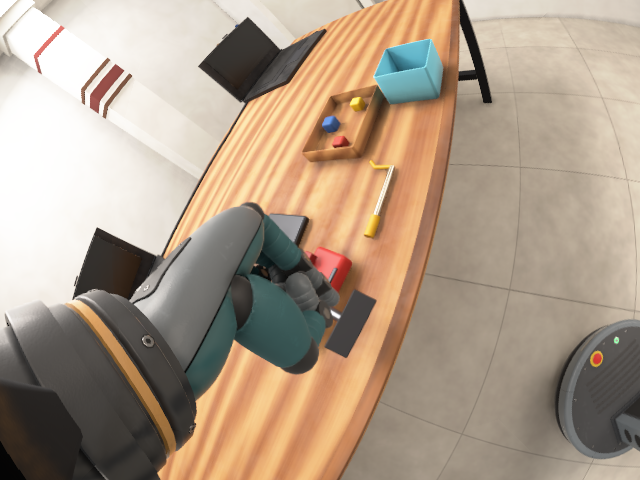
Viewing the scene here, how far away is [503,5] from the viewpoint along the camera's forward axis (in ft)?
4.058

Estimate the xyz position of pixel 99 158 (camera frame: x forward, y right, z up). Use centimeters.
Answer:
(174.6, -200.7, 74.2)

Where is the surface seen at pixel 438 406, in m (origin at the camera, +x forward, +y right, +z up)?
(0.826, 0.465, -0.653)

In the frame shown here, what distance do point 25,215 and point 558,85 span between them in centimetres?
405.2

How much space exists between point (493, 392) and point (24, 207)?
333.8cm

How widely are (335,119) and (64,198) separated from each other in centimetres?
246.7

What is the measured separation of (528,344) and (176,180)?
2.962 m

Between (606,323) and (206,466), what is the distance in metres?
1.375

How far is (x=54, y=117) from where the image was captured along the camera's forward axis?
4.284 ft

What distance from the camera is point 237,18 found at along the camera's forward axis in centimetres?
237.5

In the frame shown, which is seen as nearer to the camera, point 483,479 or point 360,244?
point 360,244

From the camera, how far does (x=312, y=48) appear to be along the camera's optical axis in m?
1.084

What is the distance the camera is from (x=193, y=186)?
8.323 ft

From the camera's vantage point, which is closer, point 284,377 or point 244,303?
point 244,303

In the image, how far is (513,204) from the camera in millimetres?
960

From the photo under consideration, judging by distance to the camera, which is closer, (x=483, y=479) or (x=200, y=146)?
(x=483, y=479)

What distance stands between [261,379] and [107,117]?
2.423m

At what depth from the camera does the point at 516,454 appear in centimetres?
54.7

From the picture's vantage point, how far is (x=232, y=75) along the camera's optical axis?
1.163 m

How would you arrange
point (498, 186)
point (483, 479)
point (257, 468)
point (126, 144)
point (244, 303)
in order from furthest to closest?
point (126, 144), point (498, 186), point (483, 479), point (257, 468), point (244, 303)

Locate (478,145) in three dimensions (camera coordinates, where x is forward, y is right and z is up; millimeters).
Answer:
(1172, 840, 501)

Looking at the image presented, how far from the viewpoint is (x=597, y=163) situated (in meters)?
0.717

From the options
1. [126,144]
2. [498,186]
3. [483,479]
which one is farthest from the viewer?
[126,144]
